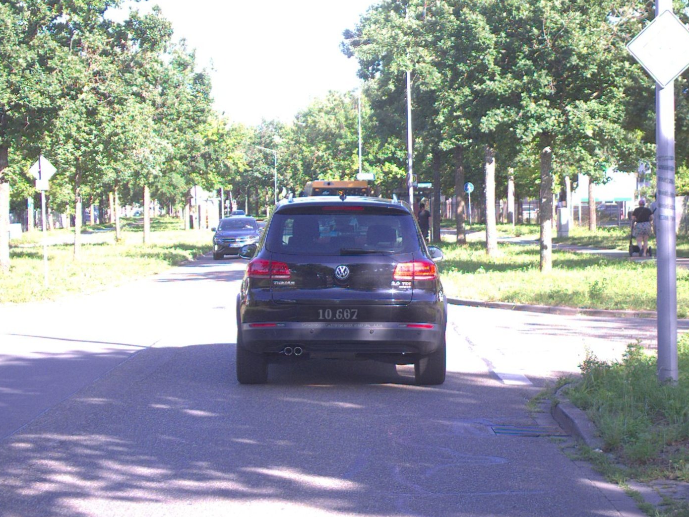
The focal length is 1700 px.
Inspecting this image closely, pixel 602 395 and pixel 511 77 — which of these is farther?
pixel 511 77

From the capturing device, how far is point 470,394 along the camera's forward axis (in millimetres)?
14371

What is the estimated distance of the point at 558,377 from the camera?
1592cm

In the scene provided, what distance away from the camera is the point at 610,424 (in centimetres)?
1155

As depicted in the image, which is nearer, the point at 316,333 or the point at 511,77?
the point at 316,333

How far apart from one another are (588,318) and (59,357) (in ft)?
31.0

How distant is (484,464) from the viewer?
10598mm

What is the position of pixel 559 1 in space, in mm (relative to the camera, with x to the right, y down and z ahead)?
(4273, -5065, 33565)

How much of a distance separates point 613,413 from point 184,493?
12.3 feet

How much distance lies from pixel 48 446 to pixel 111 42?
31526 millimetres

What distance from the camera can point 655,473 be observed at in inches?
389

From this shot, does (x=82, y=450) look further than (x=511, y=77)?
No

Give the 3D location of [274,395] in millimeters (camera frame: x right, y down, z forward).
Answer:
(-583, 1134, 14208)

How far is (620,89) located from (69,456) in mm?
25977

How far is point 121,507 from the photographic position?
29.6ft

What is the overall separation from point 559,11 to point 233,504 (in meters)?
25.2

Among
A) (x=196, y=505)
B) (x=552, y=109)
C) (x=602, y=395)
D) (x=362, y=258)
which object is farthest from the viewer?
(x=552, y=109)

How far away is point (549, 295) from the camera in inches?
1100

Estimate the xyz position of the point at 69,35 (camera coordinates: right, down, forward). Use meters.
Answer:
(-6.79, -5.46, 42.15)

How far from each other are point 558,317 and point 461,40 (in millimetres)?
9777

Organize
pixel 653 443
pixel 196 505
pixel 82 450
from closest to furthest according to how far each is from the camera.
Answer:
pixel 196 505
pixel 653 443
pixel 82 450

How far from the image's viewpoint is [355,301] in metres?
13.8

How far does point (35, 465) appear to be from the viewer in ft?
33.9
